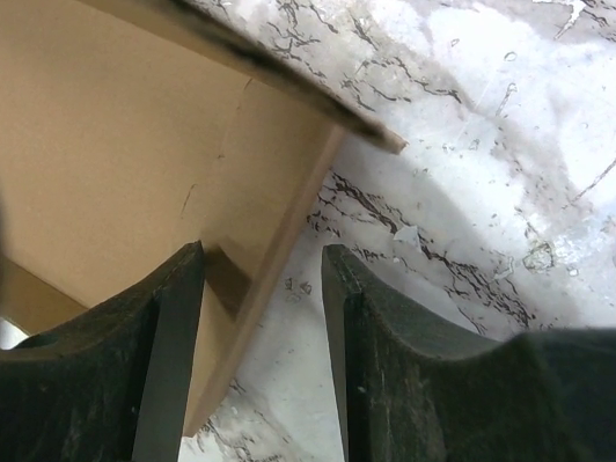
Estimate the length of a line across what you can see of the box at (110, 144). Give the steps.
Real size ≈ 13.7 cm
Endpoints: (25, 330), (161, 37)
Size in pixels = √((161 − 25)² + (330 − 37)²) = 323 px
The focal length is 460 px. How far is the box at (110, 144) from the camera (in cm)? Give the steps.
Distance from the camera = focal length × real size / size in pixels = 460 × 13.7 / 323 = 19.5 cm
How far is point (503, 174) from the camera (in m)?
0.154
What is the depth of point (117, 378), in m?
0.068
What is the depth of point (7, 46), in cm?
22.4
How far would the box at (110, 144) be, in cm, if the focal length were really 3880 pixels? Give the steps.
Distance from the camera = focal length × real size / size in pixels = 3880 × 13.7 / 323 = 164.6 cm
